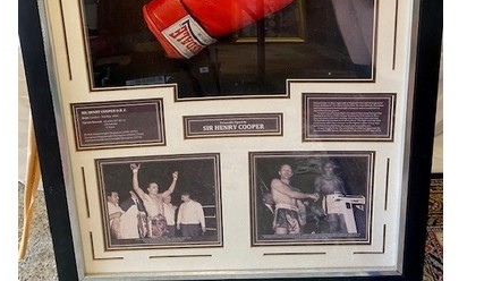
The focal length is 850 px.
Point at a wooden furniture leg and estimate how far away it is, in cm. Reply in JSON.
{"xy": [30, 188], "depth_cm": 152.3}
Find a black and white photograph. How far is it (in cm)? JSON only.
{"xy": [161, 202], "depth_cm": 144.8}
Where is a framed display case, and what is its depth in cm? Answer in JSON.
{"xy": [236, 16], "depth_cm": 135.2}
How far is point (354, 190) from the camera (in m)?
1.44
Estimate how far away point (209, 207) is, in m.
1.45
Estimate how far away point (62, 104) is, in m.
1.39
